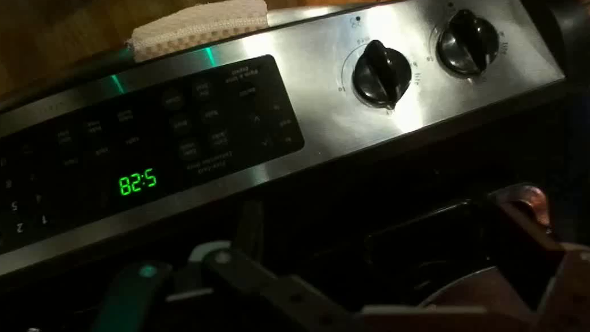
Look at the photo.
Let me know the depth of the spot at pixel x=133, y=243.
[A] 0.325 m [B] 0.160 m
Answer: A
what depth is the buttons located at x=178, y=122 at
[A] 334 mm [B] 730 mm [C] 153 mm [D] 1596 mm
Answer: A
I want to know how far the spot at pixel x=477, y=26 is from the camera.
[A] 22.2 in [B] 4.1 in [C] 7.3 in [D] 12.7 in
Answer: D
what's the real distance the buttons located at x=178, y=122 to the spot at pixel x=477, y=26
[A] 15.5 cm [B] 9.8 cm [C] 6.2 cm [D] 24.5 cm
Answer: D
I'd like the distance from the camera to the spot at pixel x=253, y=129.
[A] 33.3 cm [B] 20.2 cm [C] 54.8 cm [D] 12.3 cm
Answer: A
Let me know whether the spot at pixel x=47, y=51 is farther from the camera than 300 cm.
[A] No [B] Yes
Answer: A
